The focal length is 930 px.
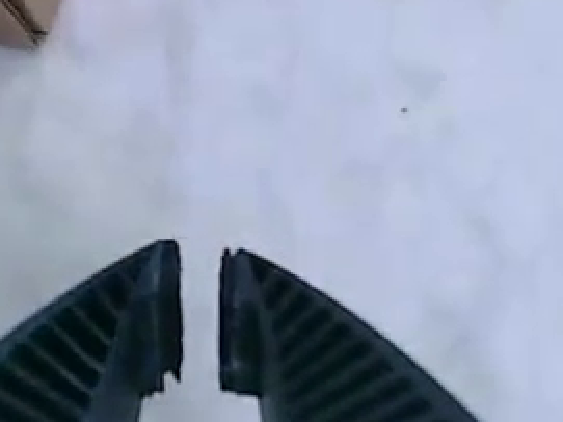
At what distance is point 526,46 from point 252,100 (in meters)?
0.059

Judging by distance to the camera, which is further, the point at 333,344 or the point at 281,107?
the point at 281,107

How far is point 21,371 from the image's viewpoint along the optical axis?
4.11 inches

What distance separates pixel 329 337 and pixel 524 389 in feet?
0.245

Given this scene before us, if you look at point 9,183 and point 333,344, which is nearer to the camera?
point 333,344

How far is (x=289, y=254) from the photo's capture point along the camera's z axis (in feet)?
0.615

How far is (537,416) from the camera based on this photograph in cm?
17.4

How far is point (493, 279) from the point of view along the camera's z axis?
0.182m

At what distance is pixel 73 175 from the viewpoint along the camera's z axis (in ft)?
0.647

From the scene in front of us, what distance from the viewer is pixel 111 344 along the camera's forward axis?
111mm

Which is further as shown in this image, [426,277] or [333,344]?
[426,277]

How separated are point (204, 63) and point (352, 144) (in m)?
0.038

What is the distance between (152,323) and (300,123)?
0.086 m

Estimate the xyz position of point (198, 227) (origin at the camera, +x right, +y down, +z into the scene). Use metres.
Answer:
(-0.017, 0.003, 0.191)

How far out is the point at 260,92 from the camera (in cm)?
19.9

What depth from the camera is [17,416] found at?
0.098 m

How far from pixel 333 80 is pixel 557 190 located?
0.166 ft

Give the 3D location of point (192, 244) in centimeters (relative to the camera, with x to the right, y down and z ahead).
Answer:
(-1.8, 0.7, 19.0)

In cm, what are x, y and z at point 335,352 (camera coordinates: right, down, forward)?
(0.6, 1.6, 11.1)

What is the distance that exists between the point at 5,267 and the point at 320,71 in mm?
78

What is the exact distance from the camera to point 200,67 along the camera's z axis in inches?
7.97
